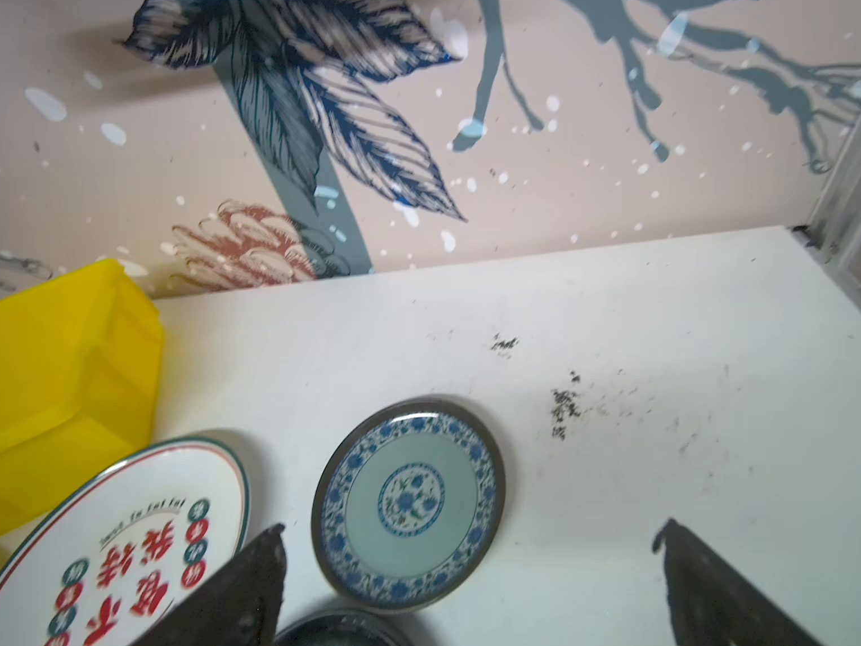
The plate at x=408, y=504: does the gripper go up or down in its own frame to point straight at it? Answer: down
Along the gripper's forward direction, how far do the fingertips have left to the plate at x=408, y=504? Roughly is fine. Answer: about 15 cm
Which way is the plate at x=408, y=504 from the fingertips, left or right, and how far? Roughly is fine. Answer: left: 5 cm
